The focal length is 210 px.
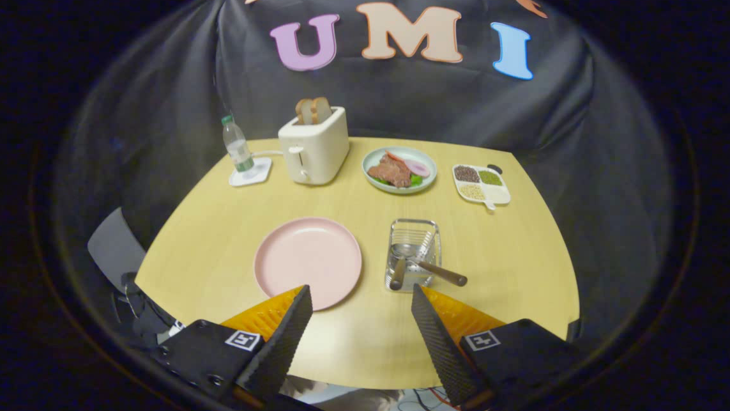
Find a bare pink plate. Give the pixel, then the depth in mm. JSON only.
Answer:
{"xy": [308, 262], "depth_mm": 380}

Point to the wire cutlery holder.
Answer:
[412, 253]

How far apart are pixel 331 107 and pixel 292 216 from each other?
39.8cm

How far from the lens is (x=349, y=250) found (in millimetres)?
388

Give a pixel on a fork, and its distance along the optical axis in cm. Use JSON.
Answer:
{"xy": [436, 270], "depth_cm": 22.5}

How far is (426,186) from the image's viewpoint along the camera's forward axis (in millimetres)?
536

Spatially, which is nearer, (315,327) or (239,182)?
(315,327)

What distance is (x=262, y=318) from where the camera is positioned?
8.6 centimetres

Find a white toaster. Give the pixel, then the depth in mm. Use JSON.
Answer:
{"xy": [313, 146], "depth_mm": 454}

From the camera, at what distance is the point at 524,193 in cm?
48.9

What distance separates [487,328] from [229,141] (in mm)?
670

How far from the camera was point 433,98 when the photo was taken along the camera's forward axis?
2.160ft

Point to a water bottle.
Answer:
(237, 147)

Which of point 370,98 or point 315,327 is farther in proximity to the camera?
point 370,98

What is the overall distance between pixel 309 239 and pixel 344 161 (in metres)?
0.33

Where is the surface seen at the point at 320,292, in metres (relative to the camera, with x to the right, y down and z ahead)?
(-0.079, 0.174, 0.333)

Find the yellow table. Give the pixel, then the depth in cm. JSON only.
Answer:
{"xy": [358, 334], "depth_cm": 27.4}

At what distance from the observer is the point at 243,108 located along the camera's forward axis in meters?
0.78

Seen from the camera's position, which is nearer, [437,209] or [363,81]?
[437,209]

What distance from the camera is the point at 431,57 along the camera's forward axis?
0.53 meters

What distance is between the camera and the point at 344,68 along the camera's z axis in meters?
0.63

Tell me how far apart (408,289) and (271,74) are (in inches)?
38.81

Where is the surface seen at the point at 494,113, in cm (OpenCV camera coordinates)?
(48.9, -40.5, 60.8)
